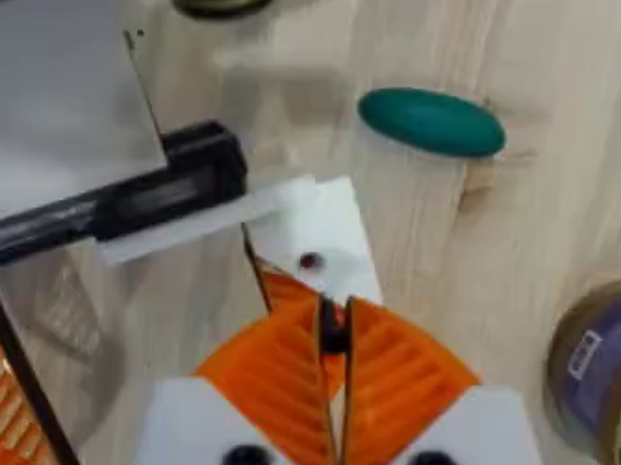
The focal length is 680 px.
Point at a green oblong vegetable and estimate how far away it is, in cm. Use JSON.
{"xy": [429, 119], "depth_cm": 38.6}
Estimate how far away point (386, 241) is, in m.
0.434
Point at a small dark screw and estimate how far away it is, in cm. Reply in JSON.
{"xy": [432, 464], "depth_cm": 13.8}
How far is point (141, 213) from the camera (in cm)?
20.7
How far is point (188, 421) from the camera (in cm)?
15.2
